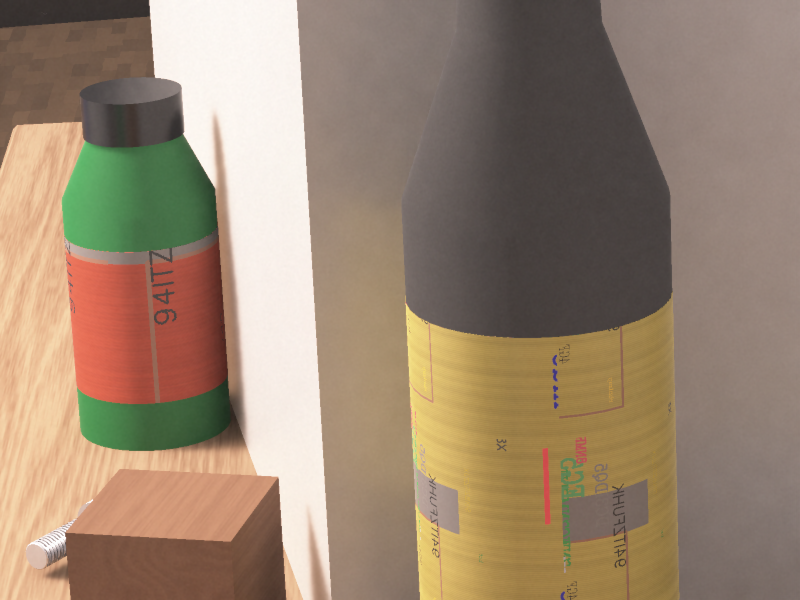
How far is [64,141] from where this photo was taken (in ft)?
4.302

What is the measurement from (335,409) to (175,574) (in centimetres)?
5.8

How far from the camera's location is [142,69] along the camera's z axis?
4.153 meters

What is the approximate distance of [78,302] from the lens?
982mm

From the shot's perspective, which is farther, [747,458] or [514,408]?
[747,458]

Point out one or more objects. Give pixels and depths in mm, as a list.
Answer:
- bottle (144,274): 969 mm

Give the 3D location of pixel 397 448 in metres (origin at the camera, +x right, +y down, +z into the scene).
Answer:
(-0.001, 0.036, 0.808)

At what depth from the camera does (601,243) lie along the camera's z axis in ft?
2.353

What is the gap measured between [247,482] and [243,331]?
0.409ft

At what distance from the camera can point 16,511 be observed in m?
0.946

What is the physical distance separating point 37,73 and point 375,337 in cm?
340.3

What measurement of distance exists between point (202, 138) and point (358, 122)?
25.3cm

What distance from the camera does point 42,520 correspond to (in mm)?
939

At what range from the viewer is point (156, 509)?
0.830m

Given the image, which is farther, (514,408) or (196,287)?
(196,287)

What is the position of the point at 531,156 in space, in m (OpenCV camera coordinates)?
(0.028, -0.031, 0.714)

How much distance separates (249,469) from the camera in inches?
38.14

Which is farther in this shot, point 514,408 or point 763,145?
point 763,145
